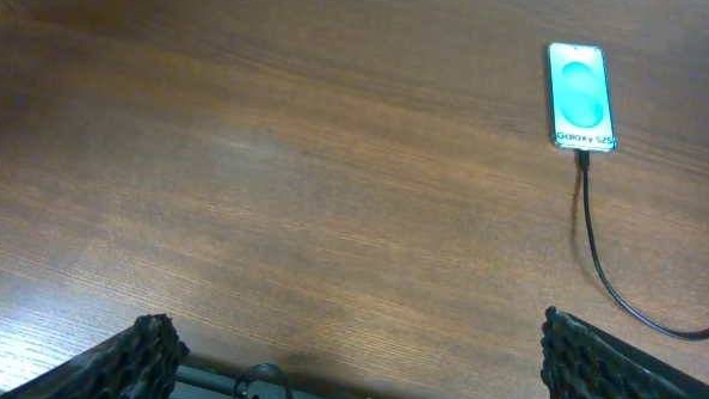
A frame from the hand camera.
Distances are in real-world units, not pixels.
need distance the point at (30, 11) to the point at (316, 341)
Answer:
53.2 centimetres
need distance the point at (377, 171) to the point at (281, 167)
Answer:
10.6 centimetres
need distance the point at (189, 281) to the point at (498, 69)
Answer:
42.8 centimetres
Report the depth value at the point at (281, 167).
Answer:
42.6 centimetres
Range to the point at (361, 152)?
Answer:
43.4 centimetres
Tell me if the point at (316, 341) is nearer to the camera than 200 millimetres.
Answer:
no
